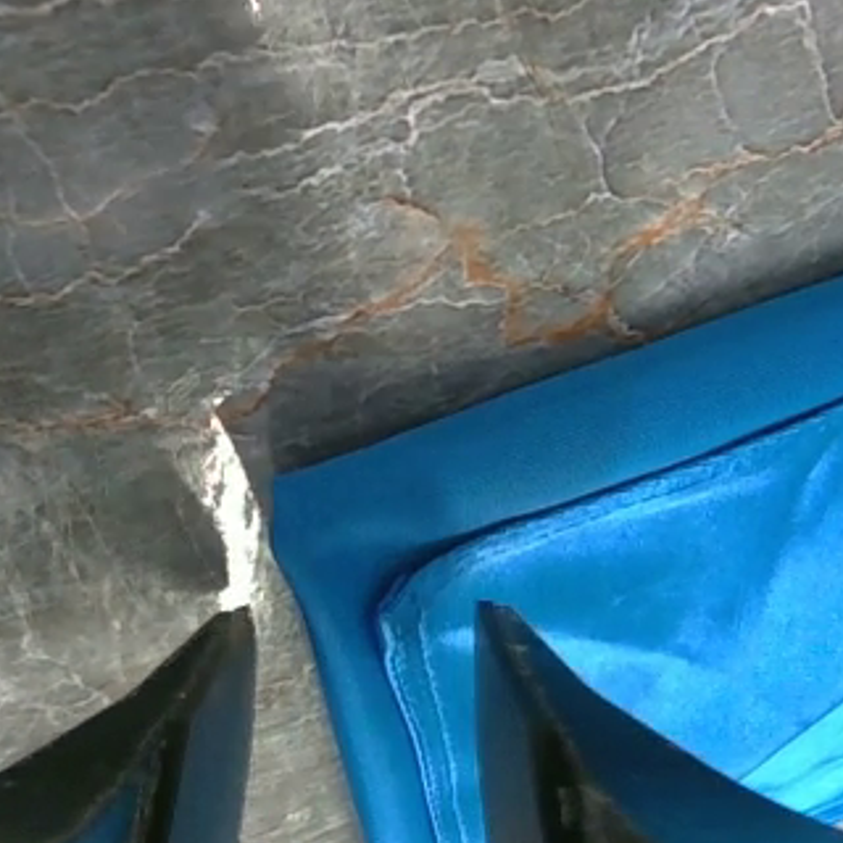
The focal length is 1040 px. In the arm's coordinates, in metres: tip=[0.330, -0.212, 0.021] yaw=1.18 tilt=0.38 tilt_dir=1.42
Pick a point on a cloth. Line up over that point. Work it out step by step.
Cloth: at (836, 530)
Spot straight below the gripper: (349, 603)
Offset right in the image ≈ 0.100 m
Offset up in the image ≈ -0.026 m (measured in the arm's xy plane; from this camera angle, the point appears above the landing spot)
Image right, in the arm's axes = (cos(yaw), sin(yaw)) = (cos(1.18), sin(1.18)) = (0.381, 0.925)
Image up, in the arm's axes = (-sin(yaw), cos(yaw)) = (-0.925, 0.381)
Move = offset right × image right + offset up × image up = 0.100 × (0.381, 0.925) + (-0.026) × (-0.925, 0.381) = (0.062, 0.083) m
New position = tip + move = (0.330, -0.212) + (0.062, 0.083) = (0.392, -0.129) m
Length of the move = √(0.062² + 0.083²) = 0.104 m
Lined up to begin with (within 0.02 m)? 0.104 ≥ 0.02, so no
